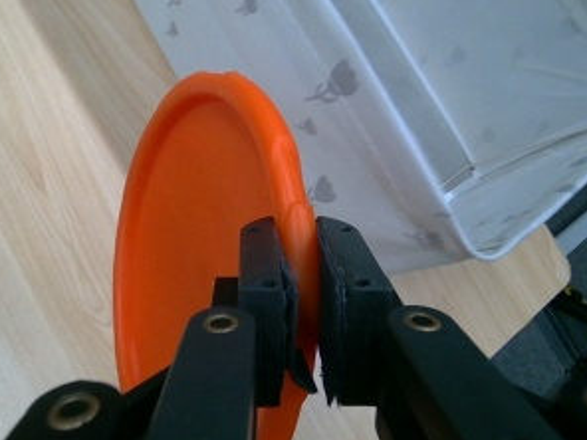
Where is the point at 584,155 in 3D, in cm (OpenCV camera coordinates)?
(21.6, -4.8, 33.6)

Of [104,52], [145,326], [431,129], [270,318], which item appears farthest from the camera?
[431,129]

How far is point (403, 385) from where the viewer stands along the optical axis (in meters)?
0.07

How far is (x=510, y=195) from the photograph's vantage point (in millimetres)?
365

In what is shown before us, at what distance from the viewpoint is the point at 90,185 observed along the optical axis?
0.33 metres

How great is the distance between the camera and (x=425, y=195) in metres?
0.22

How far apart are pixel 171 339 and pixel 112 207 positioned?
0.17m

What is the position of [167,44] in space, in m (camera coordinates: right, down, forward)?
(-0.110, -0.153, 0.367)

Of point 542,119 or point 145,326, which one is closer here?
point 145,326

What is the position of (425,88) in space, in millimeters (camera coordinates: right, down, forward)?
(150, -152, 507)

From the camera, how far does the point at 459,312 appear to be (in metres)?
0.45

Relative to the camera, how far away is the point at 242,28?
10.64 inches

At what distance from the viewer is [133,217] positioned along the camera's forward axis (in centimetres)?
22.9

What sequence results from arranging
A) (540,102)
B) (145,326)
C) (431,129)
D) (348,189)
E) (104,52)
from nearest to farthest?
(145,326), (348,189), (104,52), (540,102), (431,129)

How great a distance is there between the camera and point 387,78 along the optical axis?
490mm

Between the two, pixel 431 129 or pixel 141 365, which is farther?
pixel 431 129

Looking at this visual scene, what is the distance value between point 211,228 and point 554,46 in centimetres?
38.4

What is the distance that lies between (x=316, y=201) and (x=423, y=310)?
0.22 meters

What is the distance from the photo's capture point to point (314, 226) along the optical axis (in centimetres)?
10.2

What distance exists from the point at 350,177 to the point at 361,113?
0.04 metres

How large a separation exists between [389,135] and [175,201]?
11.0cm

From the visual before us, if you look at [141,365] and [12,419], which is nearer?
[141,365]

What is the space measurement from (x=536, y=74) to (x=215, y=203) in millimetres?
382
